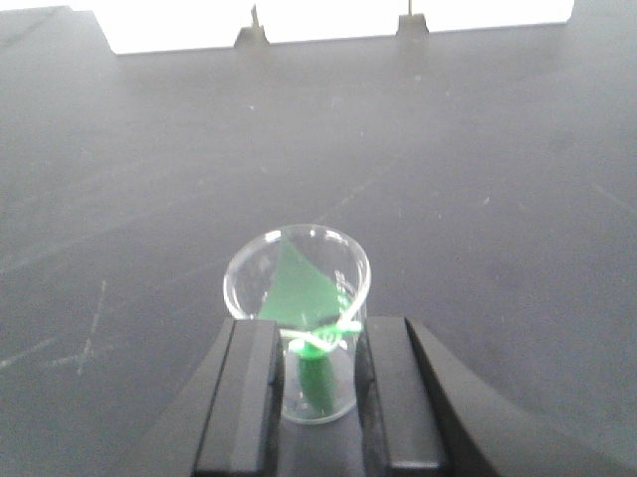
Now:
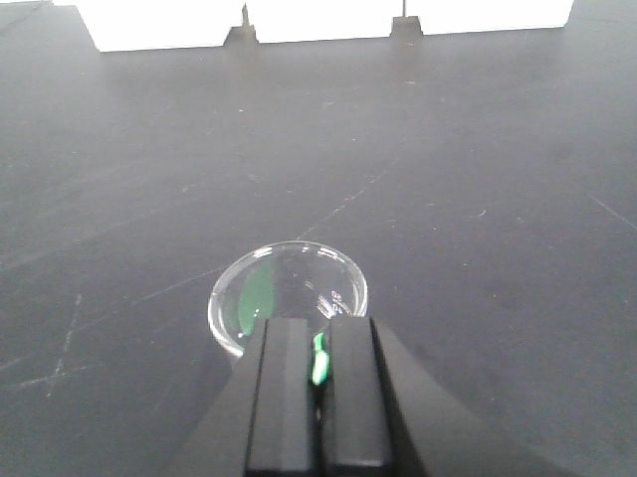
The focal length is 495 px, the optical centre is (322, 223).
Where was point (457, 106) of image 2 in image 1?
[462, 100]
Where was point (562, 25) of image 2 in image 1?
[565, 20]
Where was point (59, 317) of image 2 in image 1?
[86, 301]
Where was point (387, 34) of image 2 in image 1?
[394, 32]
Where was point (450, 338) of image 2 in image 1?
[454, 316]
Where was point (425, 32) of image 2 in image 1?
[430, 29]
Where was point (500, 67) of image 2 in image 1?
[504, 61]
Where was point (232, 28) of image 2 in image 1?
[242, 29]
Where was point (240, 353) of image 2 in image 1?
hidden
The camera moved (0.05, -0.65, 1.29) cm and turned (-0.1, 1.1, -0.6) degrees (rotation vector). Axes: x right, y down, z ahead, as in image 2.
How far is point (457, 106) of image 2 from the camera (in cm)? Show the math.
Same point in image 1: (462, 100)
Lens distortion: small
Without the rotation = (462, 100) rotated by (0.1, -1.1, 0.6) degrees = (453, 101)
Disparity in y = 101 - 106 = -5 px, too small to triangulate
Estimated depth ≈ 36.0 cm
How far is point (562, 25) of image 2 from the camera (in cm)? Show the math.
Same point in image 1: (565, 20)
Lens distortion: small
Without the rotation = (565, 20) rotated by (0.1, -1.1, 0.6) degrees = (556, 23)
Disparity in x = 556 - 562 = -6 px, too small to triangulate
Estimated depth ≈ 45.3 cm
